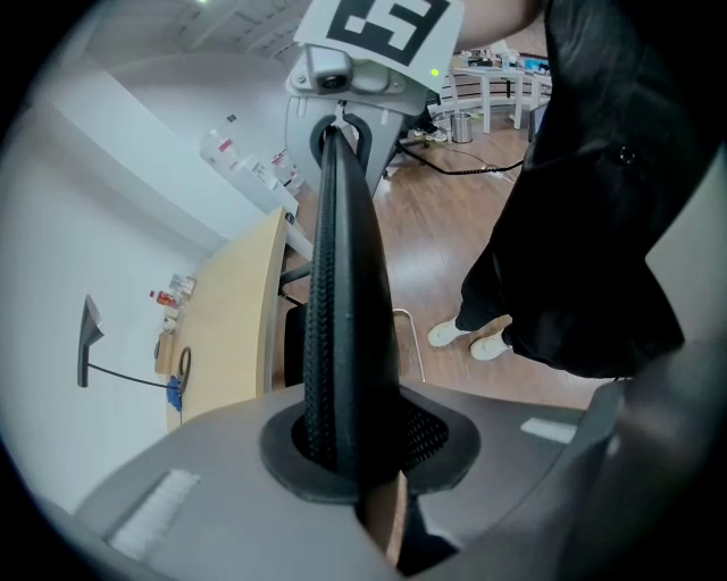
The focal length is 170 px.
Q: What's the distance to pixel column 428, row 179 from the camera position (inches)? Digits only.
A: 53.3
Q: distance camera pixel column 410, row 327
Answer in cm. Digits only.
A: 97.9
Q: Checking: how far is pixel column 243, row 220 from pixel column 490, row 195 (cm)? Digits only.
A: 205.6
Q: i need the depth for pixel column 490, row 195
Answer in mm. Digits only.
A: 1063
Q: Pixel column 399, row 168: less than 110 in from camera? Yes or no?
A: yes
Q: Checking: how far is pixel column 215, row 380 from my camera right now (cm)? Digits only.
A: 38.7
